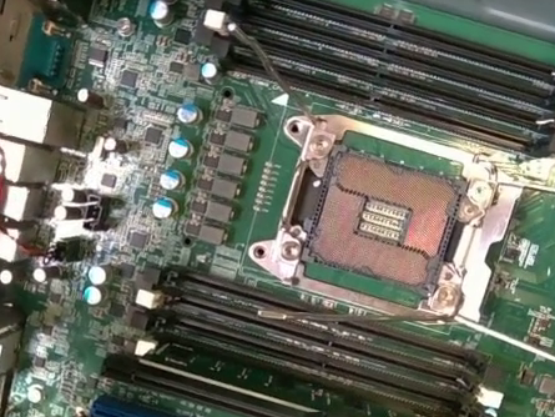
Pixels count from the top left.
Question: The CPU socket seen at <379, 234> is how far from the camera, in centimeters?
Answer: 21.4 cm

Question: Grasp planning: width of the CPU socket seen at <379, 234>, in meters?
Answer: 0.086 m

